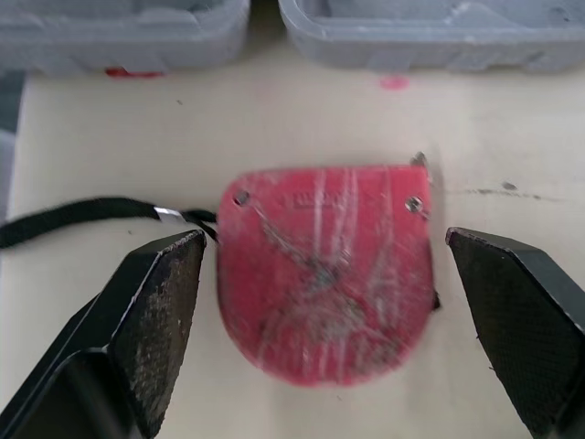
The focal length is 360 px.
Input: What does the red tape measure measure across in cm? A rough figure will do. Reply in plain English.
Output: The width of the red tape measure is 6 cm.
